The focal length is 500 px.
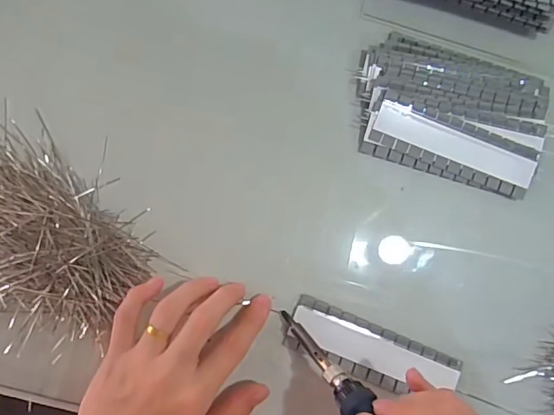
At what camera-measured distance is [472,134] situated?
38.0cm

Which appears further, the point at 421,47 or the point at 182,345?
the point at 421,47

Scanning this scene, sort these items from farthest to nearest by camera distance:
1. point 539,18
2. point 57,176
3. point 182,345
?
point 539,18
point 57,176
point 182,345

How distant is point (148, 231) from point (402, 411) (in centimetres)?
20.1

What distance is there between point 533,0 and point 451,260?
20.1 cm

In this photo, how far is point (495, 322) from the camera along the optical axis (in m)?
0.377

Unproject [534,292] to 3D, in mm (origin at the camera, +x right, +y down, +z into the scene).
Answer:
(196, 65, 384)

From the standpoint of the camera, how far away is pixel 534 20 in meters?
0.384

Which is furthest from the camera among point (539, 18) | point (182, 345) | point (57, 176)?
point (539, 18)

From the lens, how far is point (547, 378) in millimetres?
371

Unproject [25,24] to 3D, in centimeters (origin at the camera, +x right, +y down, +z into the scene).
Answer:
(-18.9, -13.8, 36.7)

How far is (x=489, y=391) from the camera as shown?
371 millimetres

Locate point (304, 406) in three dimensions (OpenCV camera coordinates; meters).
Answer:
(0.020, 0.141, 0.356)

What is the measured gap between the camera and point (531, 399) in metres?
0.372

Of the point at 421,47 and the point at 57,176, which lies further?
the point at 421,47

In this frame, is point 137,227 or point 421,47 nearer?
point 137,227

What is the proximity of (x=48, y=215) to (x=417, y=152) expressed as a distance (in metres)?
0.271

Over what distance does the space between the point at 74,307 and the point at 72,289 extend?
0.013m

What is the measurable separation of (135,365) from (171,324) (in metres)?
0.033

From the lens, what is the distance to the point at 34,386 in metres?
0.336

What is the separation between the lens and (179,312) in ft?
1.055

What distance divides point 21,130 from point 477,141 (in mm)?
336

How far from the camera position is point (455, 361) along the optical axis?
0.367m
